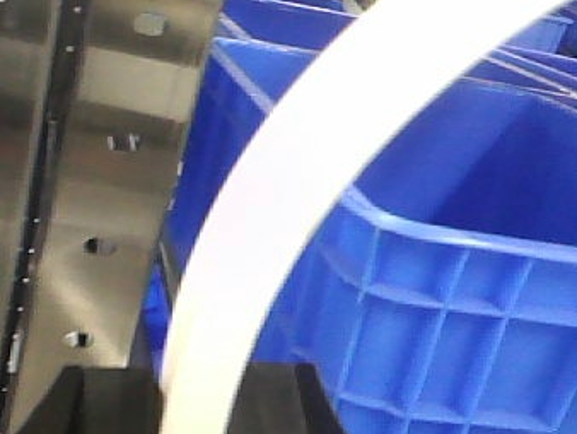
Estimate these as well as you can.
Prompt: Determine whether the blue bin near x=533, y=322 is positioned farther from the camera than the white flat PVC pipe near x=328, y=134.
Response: yes

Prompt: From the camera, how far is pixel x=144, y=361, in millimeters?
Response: 414 mm or so.

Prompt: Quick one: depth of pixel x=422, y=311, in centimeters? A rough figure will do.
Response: It's about 34 cm away.

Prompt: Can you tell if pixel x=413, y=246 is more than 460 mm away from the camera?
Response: no

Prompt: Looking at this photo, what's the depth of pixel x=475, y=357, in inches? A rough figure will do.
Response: Close to 14 in.

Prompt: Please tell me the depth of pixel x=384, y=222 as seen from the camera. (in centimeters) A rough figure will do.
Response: Maybe 32 cm.

